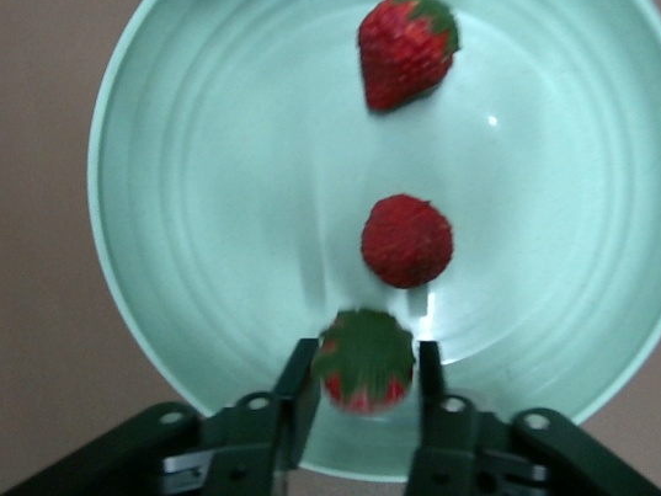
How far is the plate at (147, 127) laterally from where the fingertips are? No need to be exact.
For the plate at (147, 127): 0.07 metres left.
